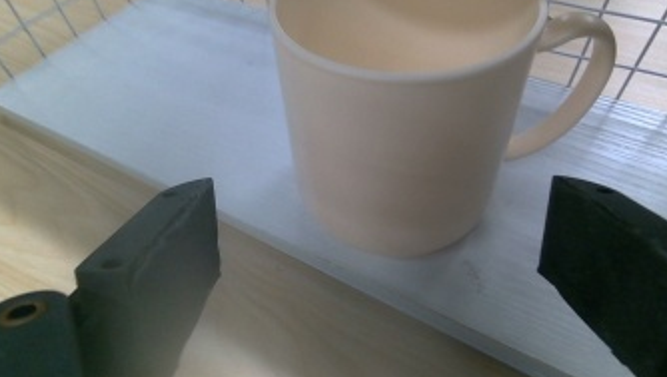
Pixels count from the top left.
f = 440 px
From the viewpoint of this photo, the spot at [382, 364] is 16.7 centimeters away.
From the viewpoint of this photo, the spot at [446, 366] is 16.4 centimeters away.
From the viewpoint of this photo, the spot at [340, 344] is 17.2 centimeters away.
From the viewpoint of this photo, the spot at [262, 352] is 17.3 centimeters away.
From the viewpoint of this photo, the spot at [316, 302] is 18.4 centimeters away.
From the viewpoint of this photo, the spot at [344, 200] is 15.5 centimeters away.
